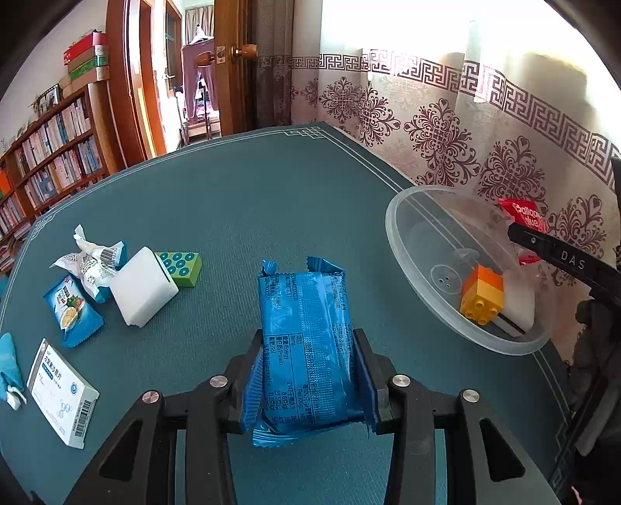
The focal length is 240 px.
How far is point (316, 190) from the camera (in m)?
0.293
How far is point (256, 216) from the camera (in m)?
0.256
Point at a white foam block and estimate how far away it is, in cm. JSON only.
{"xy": [143, 286], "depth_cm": 15.1}
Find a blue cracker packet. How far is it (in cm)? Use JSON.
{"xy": [309, 391], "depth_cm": 9.4}
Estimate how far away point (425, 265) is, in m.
0.218
